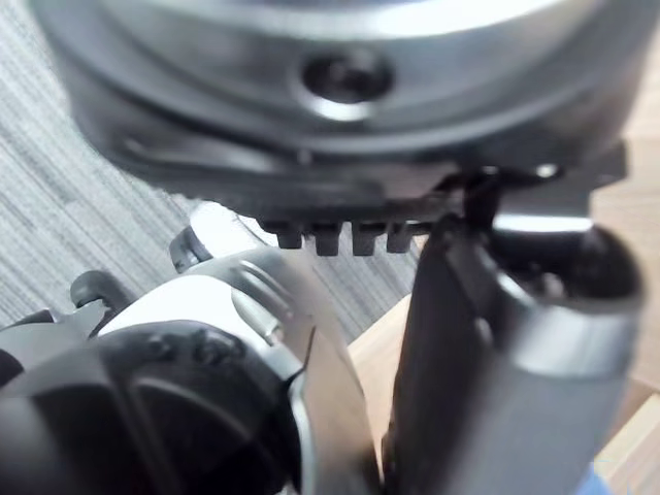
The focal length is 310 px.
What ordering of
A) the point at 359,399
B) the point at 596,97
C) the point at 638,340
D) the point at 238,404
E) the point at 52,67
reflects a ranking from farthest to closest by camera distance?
the point at 52,67
the point at 638,340
the point at 359,399
the point at 238,404
the point at 596,97

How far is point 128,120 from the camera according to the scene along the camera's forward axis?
2.05 inches

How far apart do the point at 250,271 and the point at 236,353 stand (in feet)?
0.110

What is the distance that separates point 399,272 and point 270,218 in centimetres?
63.9

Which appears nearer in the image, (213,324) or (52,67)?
(213,324)

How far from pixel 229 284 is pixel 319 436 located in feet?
0.159

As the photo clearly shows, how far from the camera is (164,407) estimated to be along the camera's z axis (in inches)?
2.21

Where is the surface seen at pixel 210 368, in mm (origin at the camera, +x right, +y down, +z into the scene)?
(-29, 22, 68)

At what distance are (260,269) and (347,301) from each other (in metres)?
0.583

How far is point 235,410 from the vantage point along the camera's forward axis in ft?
0.207

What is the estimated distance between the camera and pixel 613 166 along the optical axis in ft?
0.169

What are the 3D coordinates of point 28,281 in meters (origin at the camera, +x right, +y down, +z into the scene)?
(-0.517, 0.021, 0.497)

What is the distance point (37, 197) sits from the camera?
1.550 ft

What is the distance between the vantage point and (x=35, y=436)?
0.139 ft

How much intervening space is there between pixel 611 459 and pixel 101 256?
71.8 centimetres

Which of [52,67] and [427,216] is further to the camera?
[52,67]

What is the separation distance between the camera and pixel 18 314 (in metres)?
0.505

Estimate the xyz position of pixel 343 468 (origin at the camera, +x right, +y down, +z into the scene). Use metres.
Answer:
(0.000, 0.053, 0.081)

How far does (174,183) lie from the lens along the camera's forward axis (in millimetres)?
64

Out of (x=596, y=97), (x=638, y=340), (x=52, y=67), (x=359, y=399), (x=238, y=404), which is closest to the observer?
(x=596, y=97)

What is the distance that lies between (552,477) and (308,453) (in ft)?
0.160

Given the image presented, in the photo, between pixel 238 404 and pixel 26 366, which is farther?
pixel 26 366

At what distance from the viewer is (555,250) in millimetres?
44
